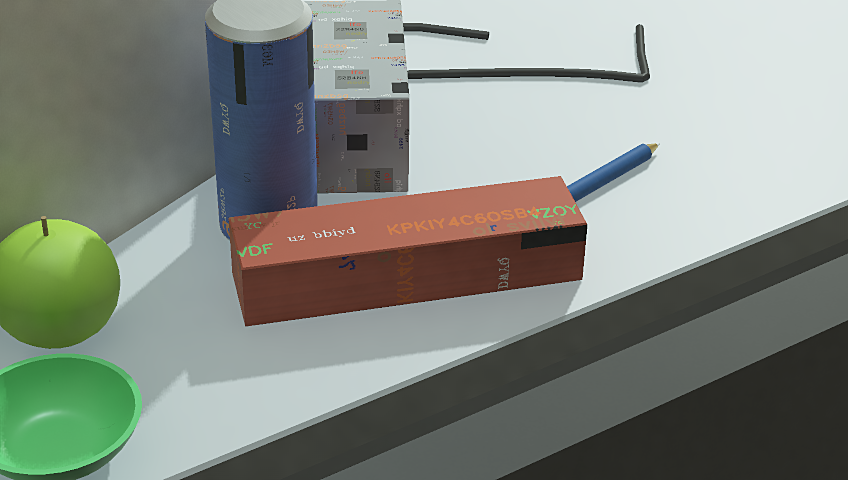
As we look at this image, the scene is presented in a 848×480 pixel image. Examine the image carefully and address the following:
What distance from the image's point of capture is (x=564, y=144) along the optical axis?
3.161ft

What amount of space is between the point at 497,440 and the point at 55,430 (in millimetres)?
432

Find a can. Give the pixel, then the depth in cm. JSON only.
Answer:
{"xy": [262, 106], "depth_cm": 81.5}

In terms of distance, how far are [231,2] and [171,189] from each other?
13.3 centimetres

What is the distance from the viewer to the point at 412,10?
1.092 m

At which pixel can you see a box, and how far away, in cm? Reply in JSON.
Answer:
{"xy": [405, 249], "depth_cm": 81.8}

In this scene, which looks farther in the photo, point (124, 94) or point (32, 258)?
point (124, 94)

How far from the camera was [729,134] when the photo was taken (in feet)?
3.199

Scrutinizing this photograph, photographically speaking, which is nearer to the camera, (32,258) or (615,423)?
(615,423)

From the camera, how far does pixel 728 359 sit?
391 mm

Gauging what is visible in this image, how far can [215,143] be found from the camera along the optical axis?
2.780 feet

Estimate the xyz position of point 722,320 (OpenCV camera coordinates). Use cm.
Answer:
(7.3, 2.0, 40.3)

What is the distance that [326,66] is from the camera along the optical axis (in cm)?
91.0

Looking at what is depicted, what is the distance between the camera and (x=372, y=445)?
2.070 metres

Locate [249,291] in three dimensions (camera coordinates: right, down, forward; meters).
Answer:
(-0.086, 0.025, 0.810)

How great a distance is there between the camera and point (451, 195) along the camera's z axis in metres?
0.854

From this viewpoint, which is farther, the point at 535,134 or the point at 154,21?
the point at 535,134

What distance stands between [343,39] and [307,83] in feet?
0.379

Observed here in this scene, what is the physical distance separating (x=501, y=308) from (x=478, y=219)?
0.154 ft
